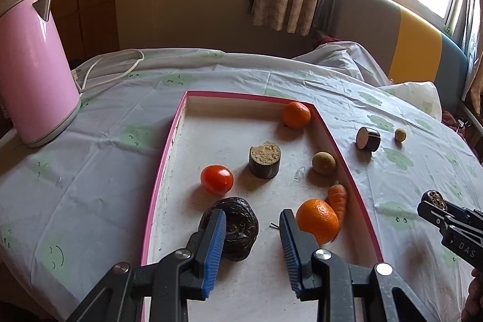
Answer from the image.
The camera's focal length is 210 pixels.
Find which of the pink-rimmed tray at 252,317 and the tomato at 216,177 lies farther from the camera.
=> The tomato is more distant.
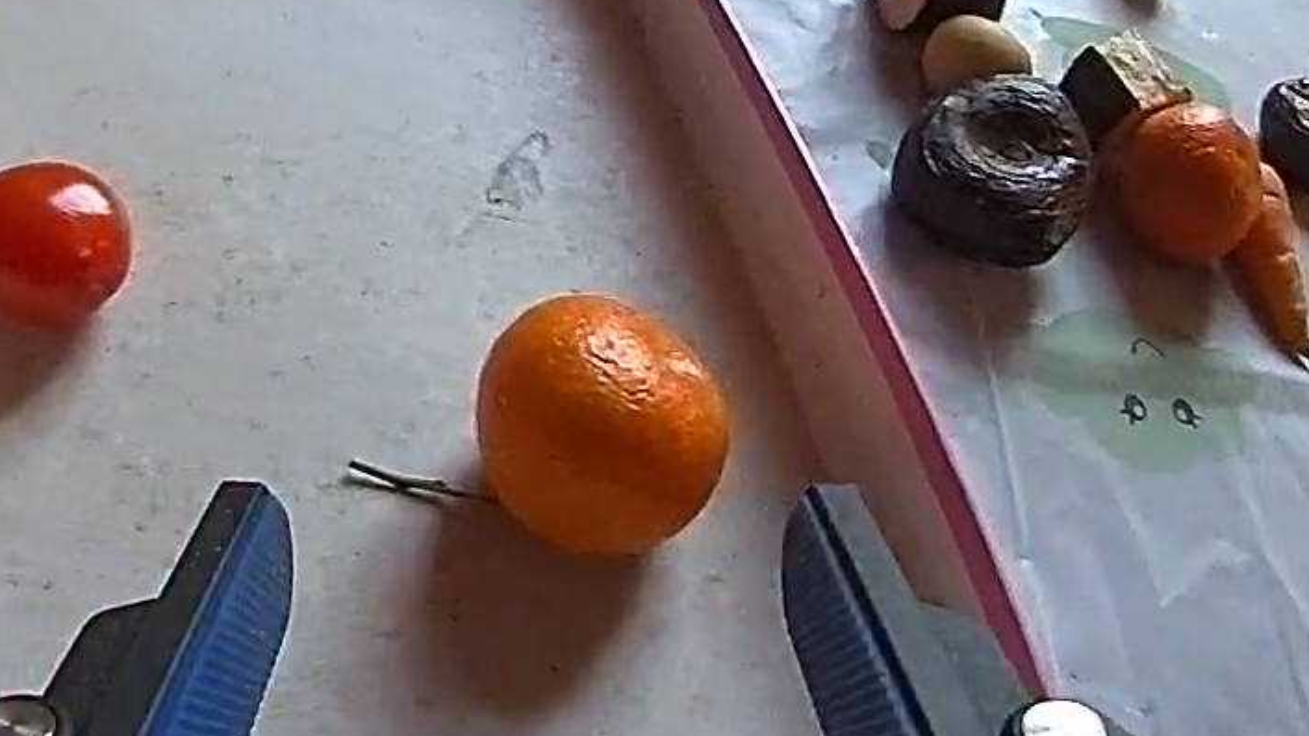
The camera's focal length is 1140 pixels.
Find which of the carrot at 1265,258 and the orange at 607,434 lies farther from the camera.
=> The carrot is more distant.
